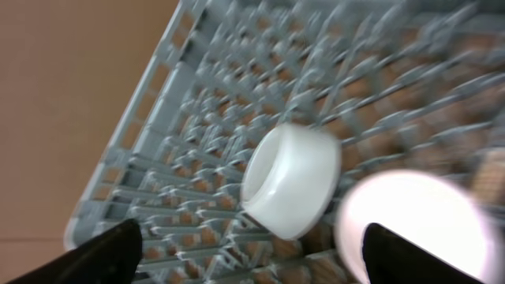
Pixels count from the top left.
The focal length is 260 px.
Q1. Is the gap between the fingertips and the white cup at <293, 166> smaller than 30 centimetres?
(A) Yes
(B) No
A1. (A)

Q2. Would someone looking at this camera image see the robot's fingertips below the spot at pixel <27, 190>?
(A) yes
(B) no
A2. (A)

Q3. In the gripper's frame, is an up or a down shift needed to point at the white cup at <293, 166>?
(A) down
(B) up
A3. (A)

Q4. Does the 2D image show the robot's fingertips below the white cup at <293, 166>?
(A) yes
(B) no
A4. (A)

